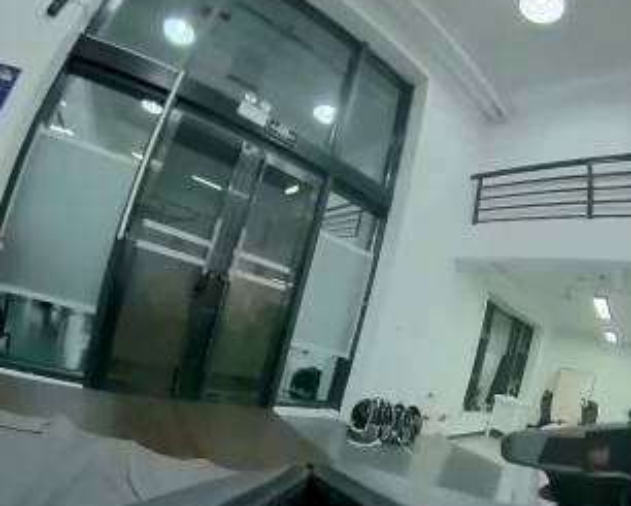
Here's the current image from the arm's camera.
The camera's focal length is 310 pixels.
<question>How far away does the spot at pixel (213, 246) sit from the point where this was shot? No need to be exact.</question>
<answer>Approx. 2.58 m.</answer>
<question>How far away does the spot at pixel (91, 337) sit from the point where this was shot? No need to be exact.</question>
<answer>Approx. 1.96 m.</answer>
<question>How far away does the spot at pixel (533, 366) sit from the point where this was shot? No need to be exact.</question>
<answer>Approx. 6.01 m.</answer>
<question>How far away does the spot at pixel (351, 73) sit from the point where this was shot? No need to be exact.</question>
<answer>Approx. 3.57 m.</answer>
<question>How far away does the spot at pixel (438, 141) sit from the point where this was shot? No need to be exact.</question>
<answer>Approx. 3.89 m.</answer>
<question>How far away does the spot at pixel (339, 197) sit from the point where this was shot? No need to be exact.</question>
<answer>Approx. 3.41 m.</answer>
